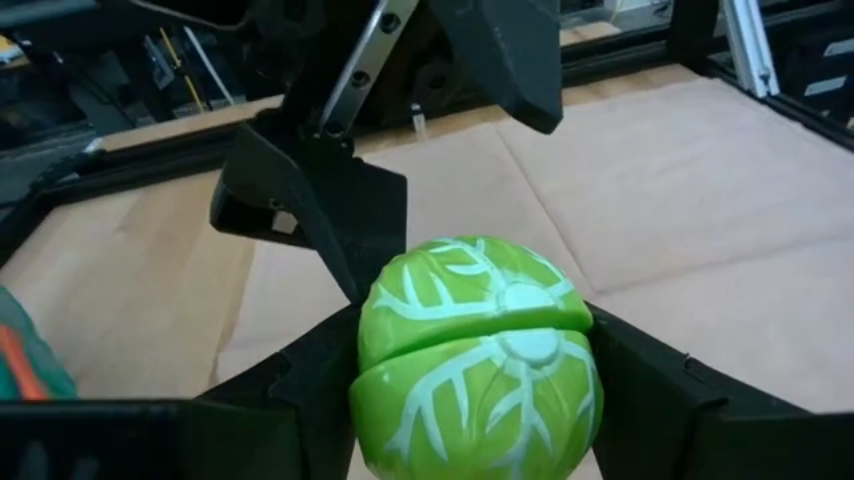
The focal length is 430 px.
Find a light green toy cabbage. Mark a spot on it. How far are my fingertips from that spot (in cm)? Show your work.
Where the fingertips would meet: at (471, 320), depth ~ 11.0 cm
Light green toy cabbage: at (475, 391), depth ~ 6.5 cm
Ahead = object depth - fingertip depth = 6.5 - 11.0 = -4.5 cm
Right of the fingertips ~ -0.3 cm
Down from the fingertips ~ 0.3 cm
Total distance = sqrt(ahead**2 + right**2 + down**2) = sqrt((-4.5)**2 + (-0.3)**2 + 0.3**2) = 4.5 cm
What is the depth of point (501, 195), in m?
0.349
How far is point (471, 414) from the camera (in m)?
0.064
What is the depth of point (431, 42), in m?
0.146
